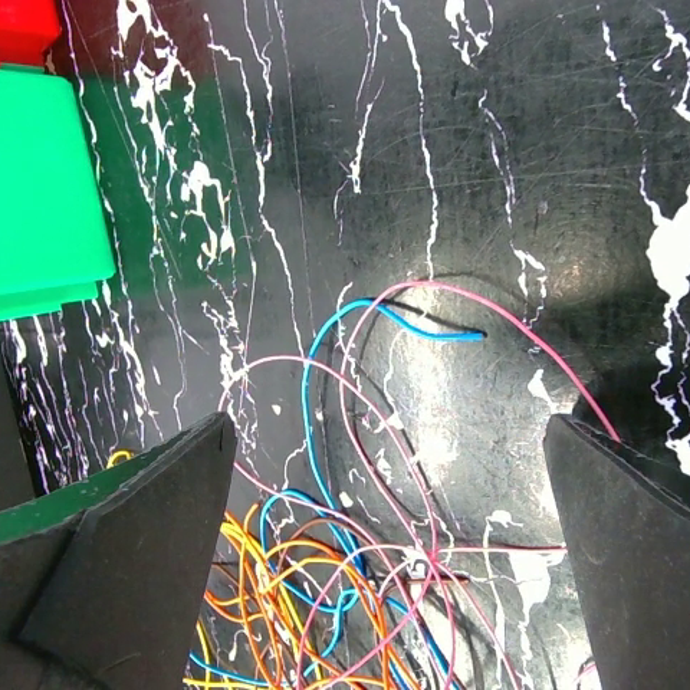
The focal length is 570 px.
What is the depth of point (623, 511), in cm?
9.8
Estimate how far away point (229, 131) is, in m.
0.22
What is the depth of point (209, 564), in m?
0.13
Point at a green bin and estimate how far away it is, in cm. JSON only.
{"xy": [20, 247], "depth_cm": 26.4}
